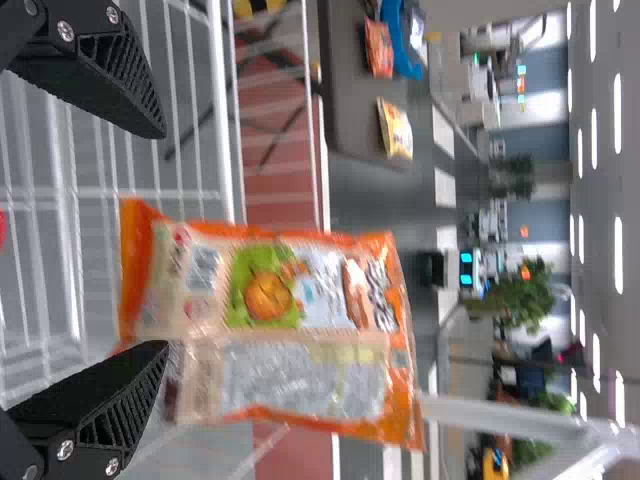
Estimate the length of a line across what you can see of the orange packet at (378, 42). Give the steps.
True size ~ 16.9 cm
Edges: (377, 21), (381, 77)
Apparent size = sqrt((381 - 377)**2 + (77 - 21)**2) = 56 px
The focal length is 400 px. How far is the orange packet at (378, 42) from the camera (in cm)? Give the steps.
Depth = focal length * true size / apparent size = 400 * 16.9 / 56 = 120.7 cm
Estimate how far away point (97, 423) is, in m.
0.110
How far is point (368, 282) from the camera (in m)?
0.306
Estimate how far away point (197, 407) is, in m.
0.239
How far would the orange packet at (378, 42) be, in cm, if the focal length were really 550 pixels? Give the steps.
Depth = focal length * true size / apparent size = 550 * 16.9 / 56 = 166.0 cm
